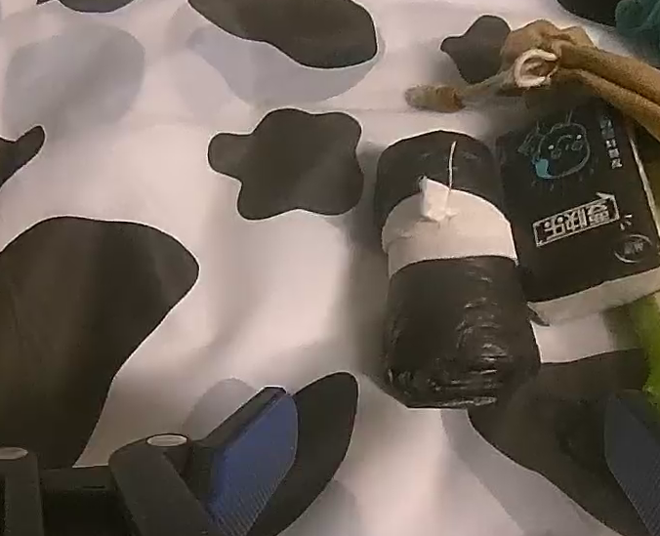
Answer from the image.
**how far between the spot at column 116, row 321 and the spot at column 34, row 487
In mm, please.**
145 mm.

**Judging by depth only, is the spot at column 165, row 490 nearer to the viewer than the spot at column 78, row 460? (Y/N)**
Y.

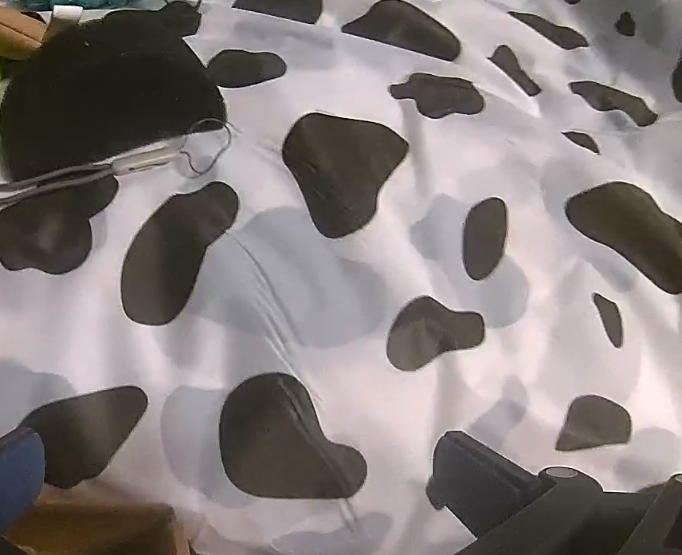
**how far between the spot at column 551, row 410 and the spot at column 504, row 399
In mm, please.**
29 mm.

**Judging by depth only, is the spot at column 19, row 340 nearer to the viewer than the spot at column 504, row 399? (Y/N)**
Y.

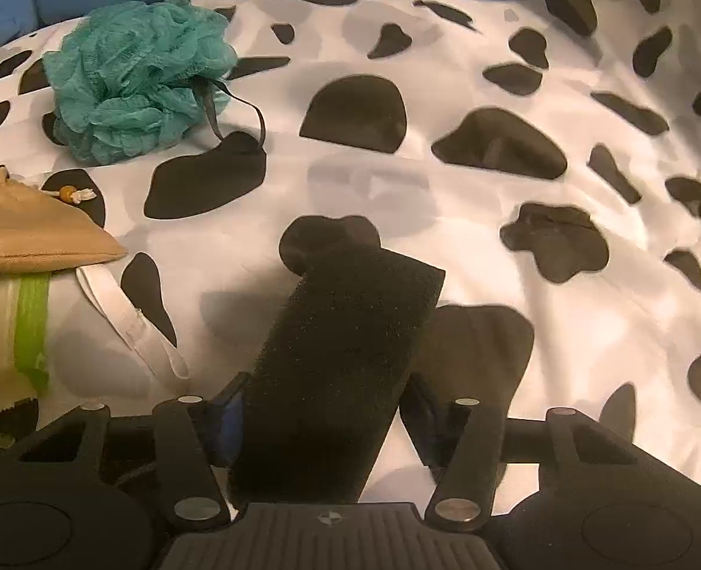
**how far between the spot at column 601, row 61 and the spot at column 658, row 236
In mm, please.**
202 mm.

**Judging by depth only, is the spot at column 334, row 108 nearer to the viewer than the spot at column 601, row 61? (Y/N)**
Y.

